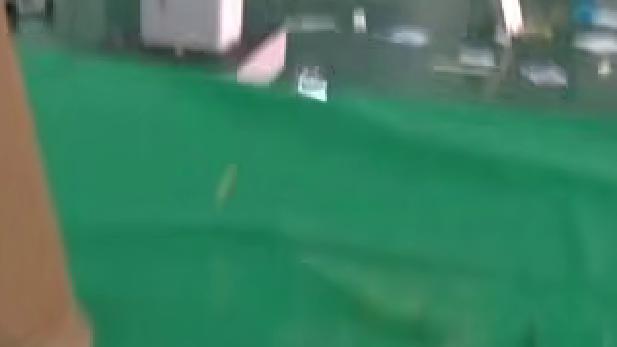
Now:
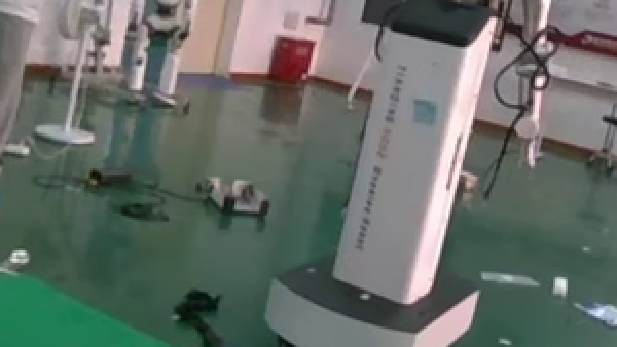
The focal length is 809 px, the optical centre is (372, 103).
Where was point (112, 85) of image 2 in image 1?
out of view
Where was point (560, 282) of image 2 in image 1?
[359, 17]
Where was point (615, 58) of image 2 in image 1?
out of view
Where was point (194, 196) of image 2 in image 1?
out of view
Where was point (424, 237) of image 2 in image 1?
out of view
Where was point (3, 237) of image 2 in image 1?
out of view
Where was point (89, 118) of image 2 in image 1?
out of view
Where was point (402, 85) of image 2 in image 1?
out of view
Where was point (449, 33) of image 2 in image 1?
out of view
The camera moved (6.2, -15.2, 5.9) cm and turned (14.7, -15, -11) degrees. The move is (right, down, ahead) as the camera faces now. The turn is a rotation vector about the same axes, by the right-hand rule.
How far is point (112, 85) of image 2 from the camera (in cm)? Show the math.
Match in image 1: out of view, so can't triangulate
Estimated depth ≈ 648.4 cm
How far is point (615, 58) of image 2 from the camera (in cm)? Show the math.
Match in image 1: out of view, so can't triangulate
Estimated depth ≈ 759.0 cm
